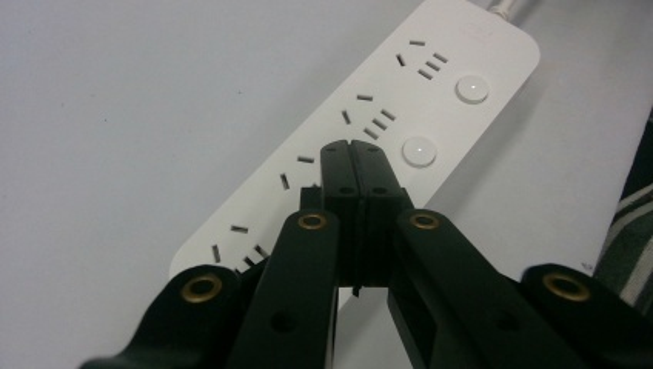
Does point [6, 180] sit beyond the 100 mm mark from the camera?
yep
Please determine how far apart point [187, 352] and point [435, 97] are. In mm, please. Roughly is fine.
147 mm
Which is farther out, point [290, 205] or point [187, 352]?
point [290, 205]
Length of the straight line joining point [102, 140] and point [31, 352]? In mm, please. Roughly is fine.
115 mm
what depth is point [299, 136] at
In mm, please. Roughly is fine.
157 mm
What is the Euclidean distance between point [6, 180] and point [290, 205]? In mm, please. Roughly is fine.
180 mm
